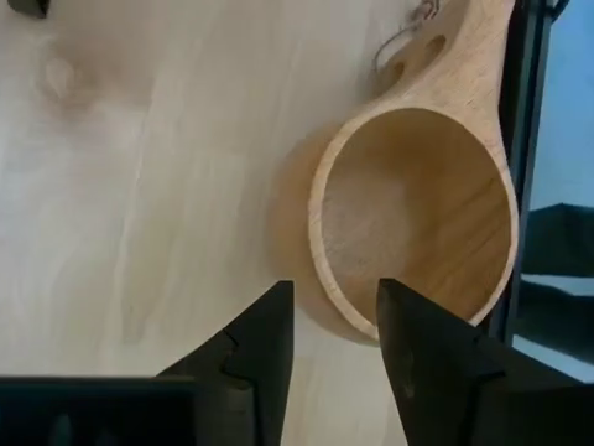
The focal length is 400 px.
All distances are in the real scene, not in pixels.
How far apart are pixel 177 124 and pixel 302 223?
88mm

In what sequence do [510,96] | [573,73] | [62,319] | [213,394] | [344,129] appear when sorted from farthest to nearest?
[573,73] > [510,96] > [62,319] > [344,129] > [213,394]

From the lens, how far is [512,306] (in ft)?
0.806

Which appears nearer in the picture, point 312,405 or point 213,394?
point 213,394

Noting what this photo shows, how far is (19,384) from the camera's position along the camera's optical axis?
34mm

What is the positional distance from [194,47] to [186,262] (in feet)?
0.328

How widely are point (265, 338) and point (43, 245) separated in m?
0.128

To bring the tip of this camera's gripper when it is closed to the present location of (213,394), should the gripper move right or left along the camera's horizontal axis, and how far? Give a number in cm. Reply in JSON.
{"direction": "left", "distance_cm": 1.9}

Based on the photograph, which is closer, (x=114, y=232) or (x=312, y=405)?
(x=114, y=232)

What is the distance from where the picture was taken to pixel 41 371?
157mm

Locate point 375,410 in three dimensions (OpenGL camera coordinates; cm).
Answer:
(4.3, -10.3, -21.9)

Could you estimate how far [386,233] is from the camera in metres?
0.189

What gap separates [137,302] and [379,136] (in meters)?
0.124

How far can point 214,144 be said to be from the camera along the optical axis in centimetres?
18.8

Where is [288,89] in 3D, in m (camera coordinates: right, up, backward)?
(-0.004, 0.068, -0.205)

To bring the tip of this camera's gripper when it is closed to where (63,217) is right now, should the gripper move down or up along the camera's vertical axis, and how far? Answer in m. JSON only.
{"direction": "up", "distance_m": 0.022}

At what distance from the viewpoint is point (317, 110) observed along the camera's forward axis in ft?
0.692

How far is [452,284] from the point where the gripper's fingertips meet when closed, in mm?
82

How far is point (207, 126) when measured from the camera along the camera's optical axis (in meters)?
0.187

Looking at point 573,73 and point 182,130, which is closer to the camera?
point 182,130

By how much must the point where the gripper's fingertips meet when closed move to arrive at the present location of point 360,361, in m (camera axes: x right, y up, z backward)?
(0.026, -0.054, -0.106)

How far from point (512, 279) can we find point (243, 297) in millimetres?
167

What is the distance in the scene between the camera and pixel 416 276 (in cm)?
18.1

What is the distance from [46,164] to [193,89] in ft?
0.232

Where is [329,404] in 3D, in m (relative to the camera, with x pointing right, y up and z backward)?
(0.017, -0.094, -0.207)

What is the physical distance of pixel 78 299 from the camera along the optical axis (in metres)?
0.163

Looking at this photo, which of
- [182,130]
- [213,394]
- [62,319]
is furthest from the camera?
[182,130]
